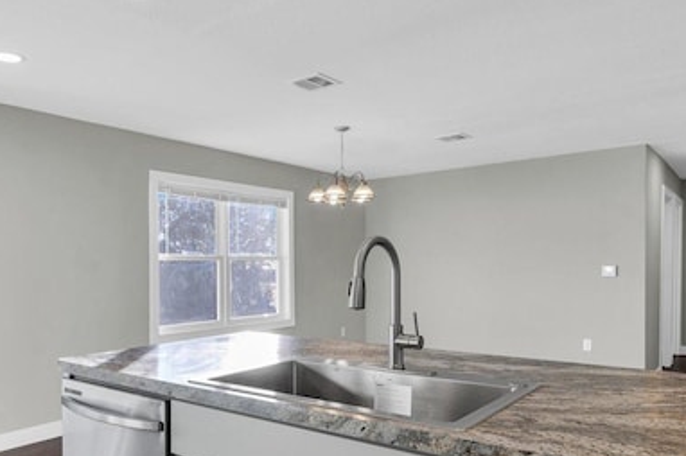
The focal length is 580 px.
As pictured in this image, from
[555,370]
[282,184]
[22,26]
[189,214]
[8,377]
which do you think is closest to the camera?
[555,370]

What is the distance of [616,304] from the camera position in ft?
19.6

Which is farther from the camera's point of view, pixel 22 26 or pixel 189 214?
pixel 189 214

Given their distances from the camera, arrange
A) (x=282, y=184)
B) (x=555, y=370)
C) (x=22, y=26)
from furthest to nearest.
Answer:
(x=282, y=184) → (x=22, y=26) → (x=555, y=370)

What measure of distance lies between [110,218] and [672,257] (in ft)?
22.9

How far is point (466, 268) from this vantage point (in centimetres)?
696

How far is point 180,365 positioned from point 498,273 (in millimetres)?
5325

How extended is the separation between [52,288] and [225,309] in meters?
1.95

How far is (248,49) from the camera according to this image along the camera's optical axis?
119 inches

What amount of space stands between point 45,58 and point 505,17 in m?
2.35

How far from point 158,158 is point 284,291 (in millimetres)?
2224

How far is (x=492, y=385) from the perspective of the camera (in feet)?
5.66

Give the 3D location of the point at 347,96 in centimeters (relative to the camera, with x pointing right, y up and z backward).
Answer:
(1, 87, -391)

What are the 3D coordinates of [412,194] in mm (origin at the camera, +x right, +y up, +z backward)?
(832, 403, -7389)

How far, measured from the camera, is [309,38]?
9.56 feet

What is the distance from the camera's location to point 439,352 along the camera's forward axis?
2.32 metres

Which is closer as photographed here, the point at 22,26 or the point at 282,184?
the point at 22,26

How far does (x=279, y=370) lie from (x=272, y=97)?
2.34m

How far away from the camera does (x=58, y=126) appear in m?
4.20

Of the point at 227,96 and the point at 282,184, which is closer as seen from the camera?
the point at 227,96

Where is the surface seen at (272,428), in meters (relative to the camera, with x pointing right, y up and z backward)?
(-0.19, -0.52, -1.46)

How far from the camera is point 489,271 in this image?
681cm

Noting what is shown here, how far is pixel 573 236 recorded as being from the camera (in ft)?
20.5
